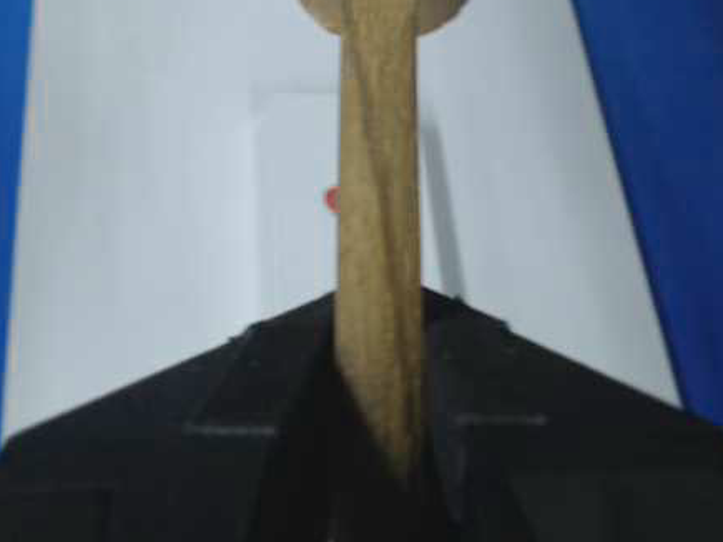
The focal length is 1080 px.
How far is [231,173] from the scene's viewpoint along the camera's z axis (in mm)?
394

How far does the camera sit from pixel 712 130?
17.26 inches

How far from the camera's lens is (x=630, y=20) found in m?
0.465

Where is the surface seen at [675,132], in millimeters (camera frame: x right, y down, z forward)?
(127, -56, 435)

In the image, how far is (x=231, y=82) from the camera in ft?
1.369

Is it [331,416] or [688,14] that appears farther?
[688,14]

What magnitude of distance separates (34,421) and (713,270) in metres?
0.246

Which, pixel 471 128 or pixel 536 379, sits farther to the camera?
pixel 471 128

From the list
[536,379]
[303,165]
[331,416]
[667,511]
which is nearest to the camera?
[667,511]

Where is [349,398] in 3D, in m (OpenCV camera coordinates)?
(-0.001, 0.014, 0.122)

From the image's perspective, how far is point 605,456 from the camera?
0.258ft

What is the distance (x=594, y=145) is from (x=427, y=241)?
8.8 cm

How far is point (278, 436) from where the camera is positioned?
0.279 feet

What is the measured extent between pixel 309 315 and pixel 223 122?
29.0 centimetres

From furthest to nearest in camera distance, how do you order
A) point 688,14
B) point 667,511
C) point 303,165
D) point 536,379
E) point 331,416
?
point 688,14 > point 303,165 > point 331,416 > point 536,379 > point 667,511

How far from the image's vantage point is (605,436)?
0.083 m

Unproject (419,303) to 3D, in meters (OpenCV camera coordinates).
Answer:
(0.007, 0.004, 0.126)

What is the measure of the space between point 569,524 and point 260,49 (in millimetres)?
379

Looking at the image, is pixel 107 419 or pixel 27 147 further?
pixel 27 147

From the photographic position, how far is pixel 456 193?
0.403m

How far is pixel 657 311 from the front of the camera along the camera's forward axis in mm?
397

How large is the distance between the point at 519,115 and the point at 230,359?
1.111ft

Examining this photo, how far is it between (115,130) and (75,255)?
2.17 inches
